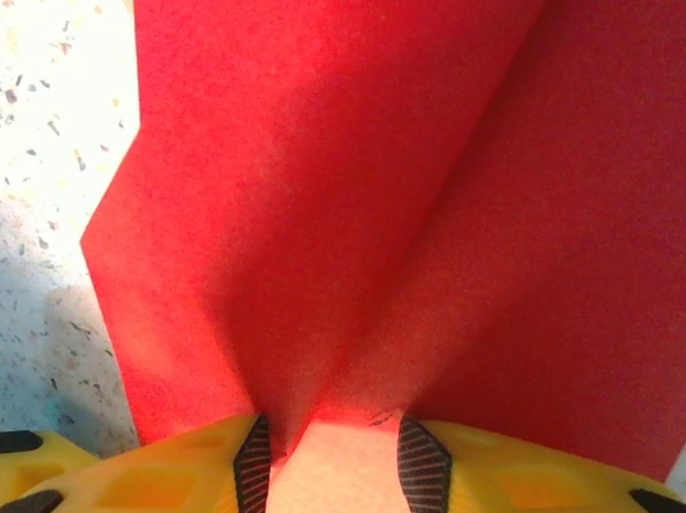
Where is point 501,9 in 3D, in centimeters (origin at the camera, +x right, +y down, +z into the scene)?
(1.9, -3.0, 6.0)

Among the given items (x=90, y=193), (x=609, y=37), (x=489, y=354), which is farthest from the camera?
(x=90, y=193)

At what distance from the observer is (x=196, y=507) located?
0.060 m

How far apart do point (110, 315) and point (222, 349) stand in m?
0.032

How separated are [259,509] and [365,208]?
0.056m

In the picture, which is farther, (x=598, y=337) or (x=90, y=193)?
(x=90, y=193)

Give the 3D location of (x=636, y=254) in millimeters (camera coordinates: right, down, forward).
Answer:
(38, 0, 65)

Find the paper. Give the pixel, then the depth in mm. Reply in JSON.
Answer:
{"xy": [346, 171], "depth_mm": 76}

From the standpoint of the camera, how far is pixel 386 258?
0.257 feet

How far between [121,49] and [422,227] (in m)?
0.061

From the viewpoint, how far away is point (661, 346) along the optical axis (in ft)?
0.222

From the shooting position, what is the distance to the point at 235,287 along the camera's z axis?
9.2cm

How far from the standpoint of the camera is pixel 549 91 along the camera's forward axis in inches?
2.43

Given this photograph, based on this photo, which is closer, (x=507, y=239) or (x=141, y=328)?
(x=507, y=239)

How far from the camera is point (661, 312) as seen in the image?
6.6 cm

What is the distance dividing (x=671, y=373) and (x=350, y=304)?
4.7cm

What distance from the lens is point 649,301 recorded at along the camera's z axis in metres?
0.066

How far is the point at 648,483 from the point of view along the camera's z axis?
66mm
